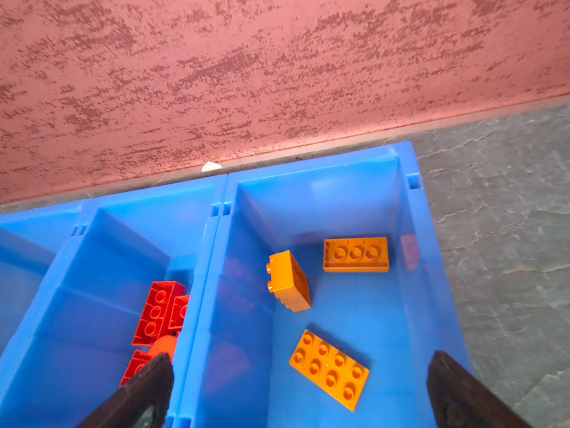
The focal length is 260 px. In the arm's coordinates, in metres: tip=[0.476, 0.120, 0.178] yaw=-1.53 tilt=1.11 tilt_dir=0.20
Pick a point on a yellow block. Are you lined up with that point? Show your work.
Yellow block: pixel (289, 284)
Going straight down, the gripper lands at: (346, 396)
Gap right in the image: about -0.032 m
Gap up in the image: about 0.070 m
Image right, in the arm's axes = (cos(yaw), sin(yaw)) = (cos(-1.53), sin(-1.53)) = (0.041, -0.999)
Image up, in the arm's axes = (-sin(yaw), cos(yaw)) = (0.999, 0.041)
Move = gap right * image right + gap up * image up = -0.032 * (0.041, -0.999) + 0.070 * (0.999, 0.041) = (0.069, 0.035) m
New position = tip + move = (0.476, 0.120) + (0.069, 0.035) = (0.545, 0.155) m
Length of the move = sqrt(0.069^2 + 0.035^2) = 0.077 m
Lined up (within 0.02 m)? 0.077 >= 0.02, so no
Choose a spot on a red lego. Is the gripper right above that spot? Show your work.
Red lego: pixel (157, 317)
Going straight down, the gripper lands at: (346, 396)
Gap right in the image: about -0.190 m
Gap up in the image: about 0.070 m
Image right, in the arm's axes = (cos(yaw), sin(yaw)) = (cos(-1.53), sin(-1.53)) = (0.041, -0.999)
Image up, in the arm's axes = (-sin(yaw), cos(yaw)) = (0.999, 0.041)
Move = gap right * image right + gap up * image up = -0.190 * (0.041, -0.999) + 0.070 * (0.999, 0.041) = (0.062, 0.193) m
New position = tip + move = (0.476, 0.120) + (0.062, 0.193) = (0.538, 0.313) m
Length of the move = sqrt(0.062^2 + 0.193^2) = 0.203 m
Lined up (within 0.02 m)? 0.203 >= 0.02, so no
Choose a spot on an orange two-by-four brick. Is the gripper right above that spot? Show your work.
Orange two-by-four brick: pixel (322, 364)
Going straight down, the gripper lands at: (346, 396)
Gap right in the image: about -0.018 m
Gap up in the image: about 0.023 m
Image right, in the arm's axes = (cos(yaw), sin(yaw)) = (cos(-1.53), sin(-1.53)) = (0.041, -0.999)
Image up, in the arm's axes = (-sin(yaw), cos(yaw)) = (0.999, 0.041)
Move = gap right * image right + gap up * image up = -0.018 * (0.041, -0.999) + 0.023 * (0.999, 0.041) = (0.022, 0.019) m
New position = tip + move = (0.476, 0.120) + (0.022, 0.019) = (0.498, 0.139) m
Length of the move = sqrt(0.022^2 + 0.019^2) = 0.029 m
Lined up (within 0.02 m)? 0.029 >= 0.02, so no
